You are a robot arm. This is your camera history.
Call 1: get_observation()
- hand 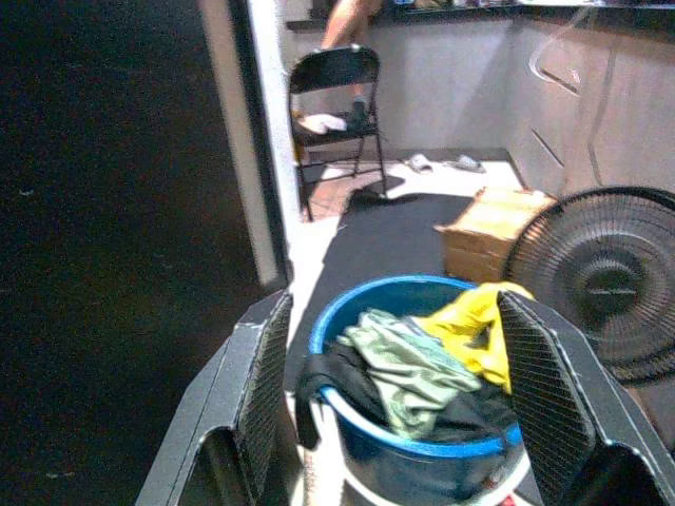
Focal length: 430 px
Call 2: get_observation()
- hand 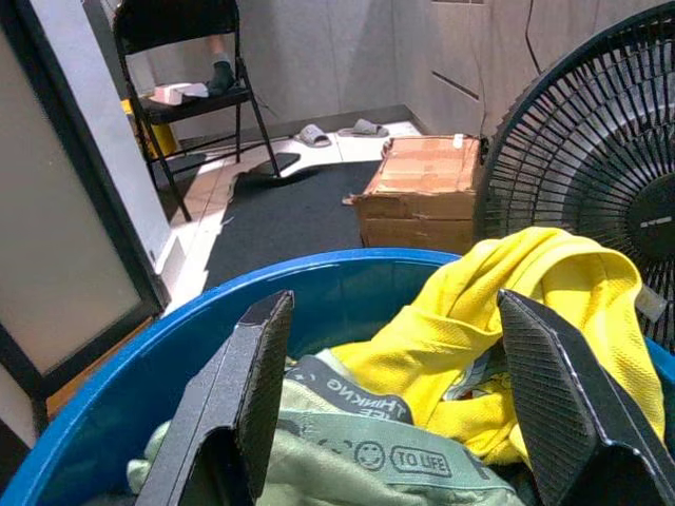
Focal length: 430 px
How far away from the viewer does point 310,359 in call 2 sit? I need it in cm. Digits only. 27.0
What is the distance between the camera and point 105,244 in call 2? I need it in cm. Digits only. 98.8
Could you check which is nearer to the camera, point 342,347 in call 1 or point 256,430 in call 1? point 256,430 in call 1
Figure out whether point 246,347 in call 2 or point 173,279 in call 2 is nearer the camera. point 246,347 in call 2
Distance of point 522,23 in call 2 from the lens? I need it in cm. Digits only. 96.2
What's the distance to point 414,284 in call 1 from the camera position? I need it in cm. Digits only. 68.5
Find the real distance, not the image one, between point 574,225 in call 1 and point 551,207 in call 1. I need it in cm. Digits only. 4.6
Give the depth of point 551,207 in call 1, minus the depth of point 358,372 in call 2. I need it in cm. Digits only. 41.9
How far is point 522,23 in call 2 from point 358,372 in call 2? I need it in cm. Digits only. 98.1
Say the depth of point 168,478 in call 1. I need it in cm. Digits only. 6.3
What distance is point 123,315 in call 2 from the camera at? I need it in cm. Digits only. 105.3
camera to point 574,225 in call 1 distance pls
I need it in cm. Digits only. 69.7
